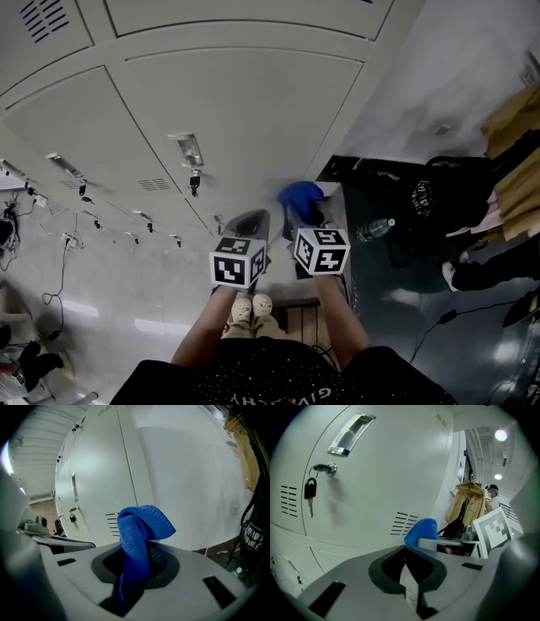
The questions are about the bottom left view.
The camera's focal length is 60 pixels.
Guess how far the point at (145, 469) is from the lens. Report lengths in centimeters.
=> About 9.1 cm.
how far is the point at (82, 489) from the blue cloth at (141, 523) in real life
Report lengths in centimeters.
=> About 20.8 cm.
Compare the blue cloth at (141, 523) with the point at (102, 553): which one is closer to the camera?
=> The point at (102, 553).
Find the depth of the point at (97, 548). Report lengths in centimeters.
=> About 6.7 cm.
